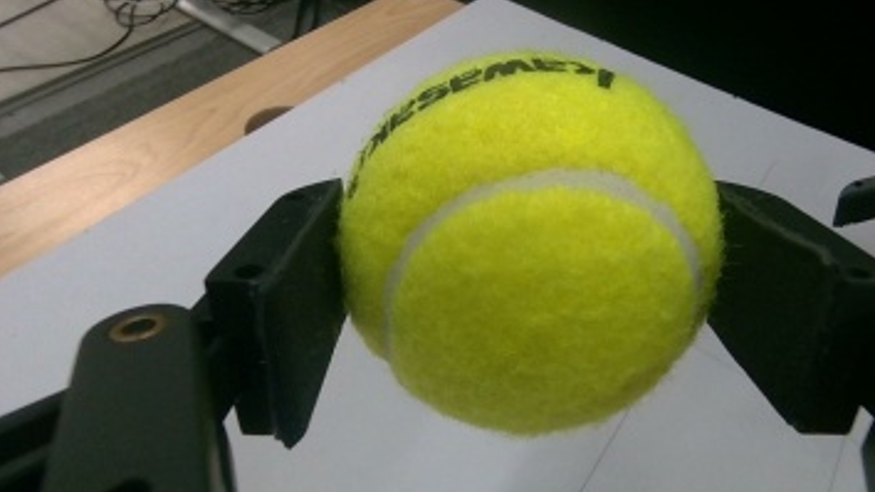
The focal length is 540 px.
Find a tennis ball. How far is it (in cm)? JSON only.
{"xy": [530, 233], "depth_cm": 6.1}
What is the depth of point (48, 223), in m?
0.332
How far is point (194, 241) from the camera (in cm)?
30.5
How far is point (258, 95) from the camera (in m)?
0.432
